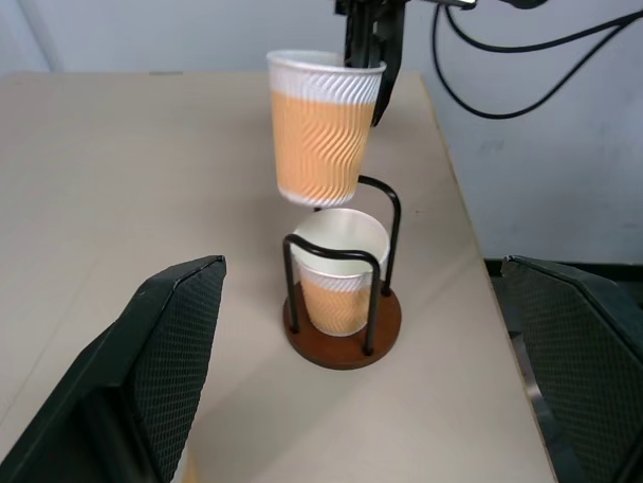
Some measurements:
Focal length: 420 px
Query: Need depth of the point at <309, 285> from the camera. Answer in a sentence.
Result: The point at <309, 285> sits 11.8in from the camera.
Query: Depth check: is the point at <432, 186> in front of the point at <120, 349> from the camera's point of view?
Result: no
Query: Of the point at <429, 153> and the point at <351, 154>, which has the smaller depth? Answer in a sentence.
Result: For the point at <429, 153> versus the point at <351, 154>, closer to the camera is the point at <351, 154>.
Query: The point at <432, 186> is how far from the point at <351, 154>? Answer in a sentence.
Result: Measured point to point, the point at <351, 154> and the point at <432, 186> are 9.7in apart.
Query: For this image, determine the depth of the point at <143, 306>. Answer in a sentence.
Result: The range from the camera to the point at <143, 306> is 2.8in.
Query: How far is the point at <120, 356> from where the picture was taken? Answer in a sentence.
Result: From where the picture was taken, the point at <120, 356> is about 2.4in away.
Query: Find the real distance, not the image one, between the point at <120, 356> and the point at <309, 285>. Answer in a sentence.
Result: Measured point to point, the point at <120, 356> and the point at <309, 285> are 9.4in apart.
